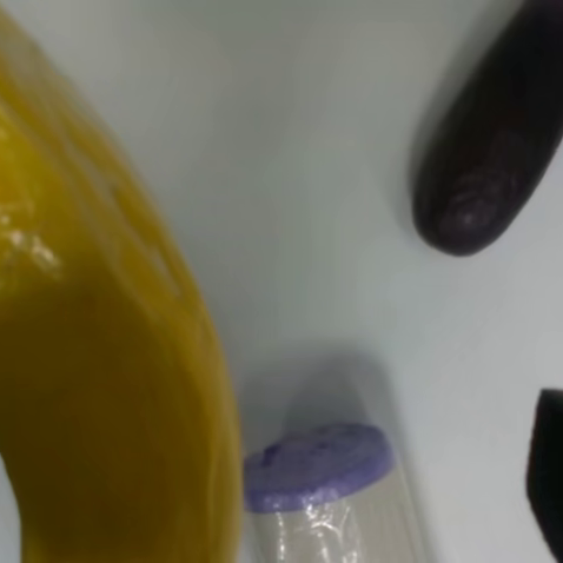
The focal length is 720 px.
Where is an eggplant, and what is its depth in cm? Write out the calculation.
Pixel: (505, 131)
Edge pixels: (464, 88), (561, 138)
Size in the image = √((561 - 464)² + (138 - 88)²) = 109 px
Actual size ≈ 4.3 cm
Distance = focal length × actual size / size in the image = 720 × 4.3 / 109 = 28.4 cm
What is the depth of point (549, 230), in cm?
30.3
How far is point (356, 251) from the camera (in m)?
0.30
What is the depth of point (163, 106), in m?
0.30
